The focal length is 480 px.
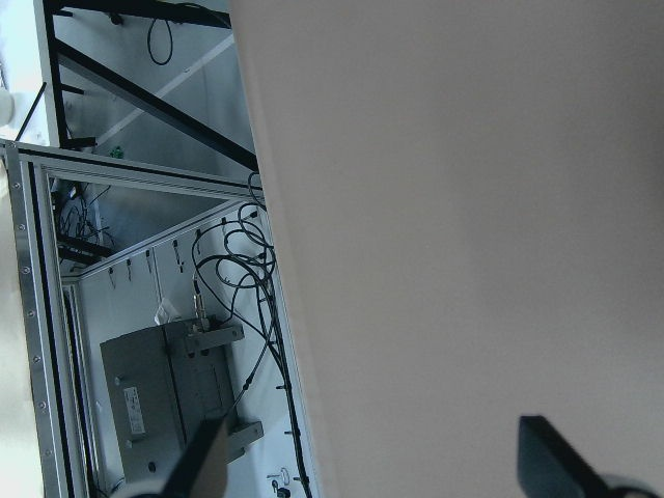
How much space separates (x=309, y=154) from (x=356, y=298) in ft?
0.476

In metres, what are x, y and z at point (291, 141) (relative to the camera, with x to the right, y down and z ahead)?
(-0.040, -0.108, 0.471)

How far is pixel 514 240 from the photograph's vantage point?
1.151ft

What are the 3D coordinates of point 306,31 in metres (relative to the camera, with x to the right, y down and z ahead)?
(-0.025, -0.212, 0.464)

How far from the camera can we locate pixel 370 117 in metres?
0.422

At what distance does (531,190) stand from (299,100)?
23.6 cm

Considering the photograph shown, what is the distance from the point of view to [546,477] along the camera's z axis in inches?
4.29

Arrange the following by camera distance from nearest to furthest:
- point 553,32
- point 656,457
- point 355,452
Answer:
1. point 656,457
2. point 553,32
3. point 355,452

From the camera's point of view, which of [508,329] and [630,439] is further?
[508,329]

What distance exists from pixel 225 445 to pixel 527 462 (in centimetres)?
7.8

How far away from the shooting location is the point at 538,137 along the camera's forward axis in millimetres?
345

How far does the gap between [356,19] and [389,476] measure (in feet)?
1.291

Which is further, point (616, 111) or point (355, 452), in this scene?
point (355, 452)

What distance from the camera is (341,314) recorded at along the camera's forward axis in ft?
1.398

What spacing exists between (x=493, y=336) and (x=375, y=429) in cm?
12.7

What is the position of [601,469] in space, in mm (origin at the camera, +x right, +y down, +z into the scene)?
(173, 140, 309)

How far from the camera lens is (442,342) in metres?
0.373

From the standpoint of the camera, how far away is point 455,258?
37.4 centimetres

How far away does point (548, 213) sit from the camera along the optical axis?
0.339 metres

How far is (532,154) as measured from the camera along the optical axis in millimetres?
346

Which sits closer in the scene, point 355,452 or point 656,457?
point 656,457

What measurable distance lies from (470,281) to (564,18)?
19.7 cm

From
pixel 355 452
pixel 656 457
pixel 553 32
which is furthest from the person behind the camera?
pixel 355 452
